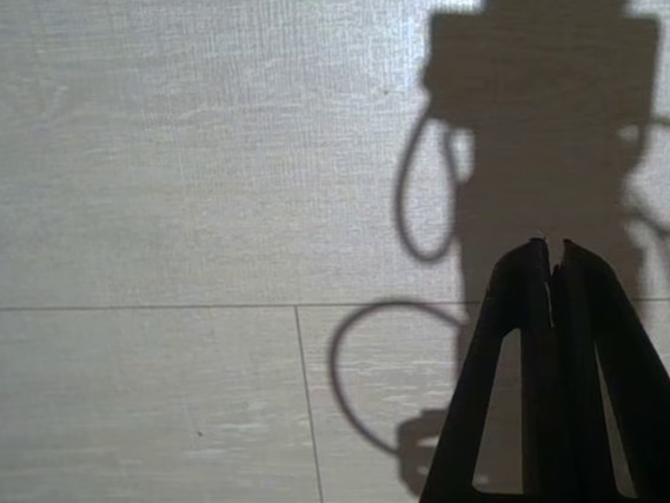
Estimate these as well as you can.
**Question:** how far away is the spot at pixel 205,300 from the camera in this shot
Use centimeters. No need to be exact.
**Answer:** About 53 centimeters

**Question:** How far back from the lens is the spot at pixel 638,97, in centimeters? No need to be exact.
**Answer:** About 43 centimeters

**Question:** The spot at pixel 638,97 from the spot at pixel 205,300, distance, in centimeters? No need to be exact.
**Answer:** About 31 centimeters

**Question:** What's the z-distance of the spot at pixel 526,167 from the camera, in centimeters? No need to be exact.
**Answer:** About 46 centimeters

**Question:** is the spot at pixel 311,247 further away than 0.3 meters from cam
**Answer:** Yes

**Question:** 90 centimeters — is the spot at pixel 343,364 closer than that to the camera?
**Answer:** Yes

